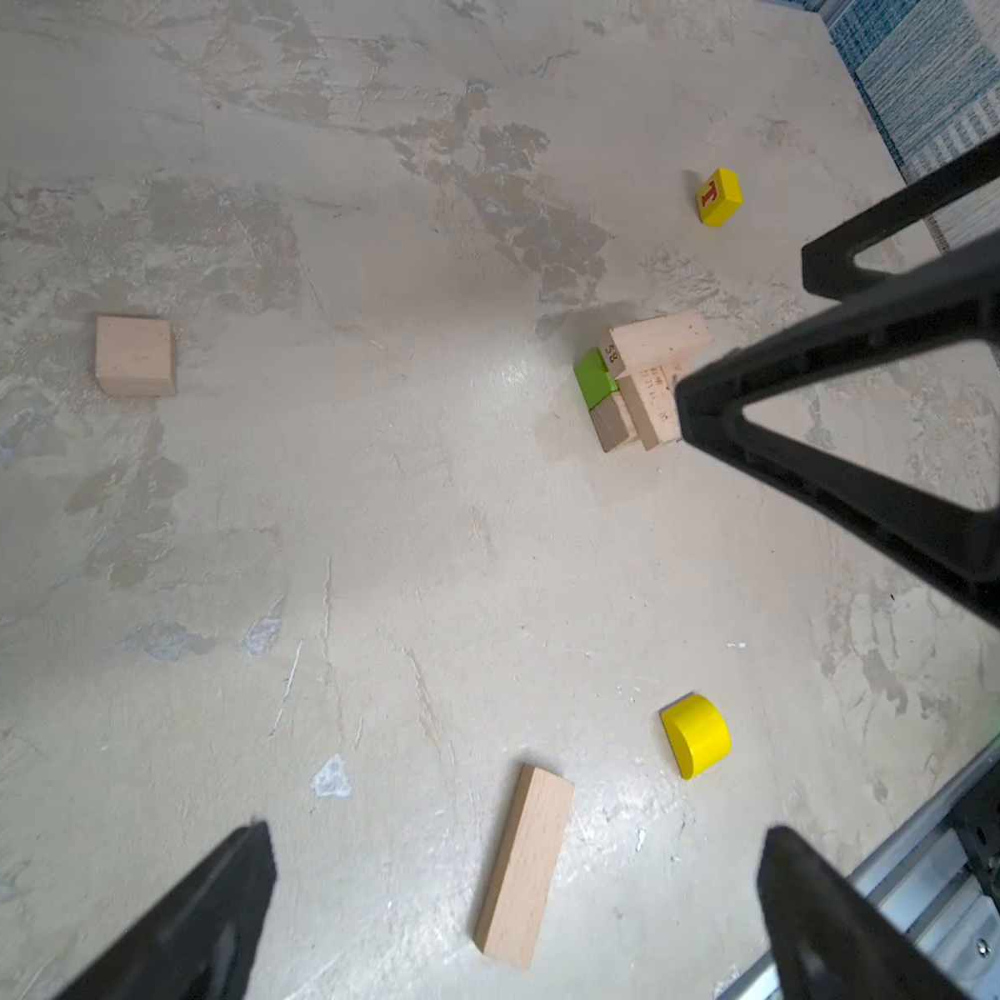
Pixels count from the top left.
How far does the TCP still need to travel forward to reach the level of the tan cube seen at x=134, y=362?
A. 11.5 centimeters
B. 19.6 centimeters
B.
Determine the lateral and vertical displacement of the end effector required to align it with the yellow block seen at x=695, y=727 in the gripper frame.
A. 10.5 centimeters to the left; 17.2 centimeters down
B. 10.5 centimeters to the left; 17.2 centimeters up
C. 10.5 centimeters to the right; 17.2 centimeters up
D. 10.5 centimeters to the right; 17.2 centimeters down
D.
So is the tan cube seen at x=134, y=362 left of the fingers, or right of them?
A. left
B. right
A.
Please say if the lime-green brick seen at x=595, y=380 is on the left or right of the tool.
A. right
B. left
A.
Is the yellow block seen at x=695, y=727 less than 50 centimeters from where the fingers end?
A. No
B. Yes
B.
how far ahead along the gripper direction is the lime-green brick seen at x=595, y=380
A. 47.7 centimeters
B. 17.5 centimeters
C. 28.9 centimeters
C.
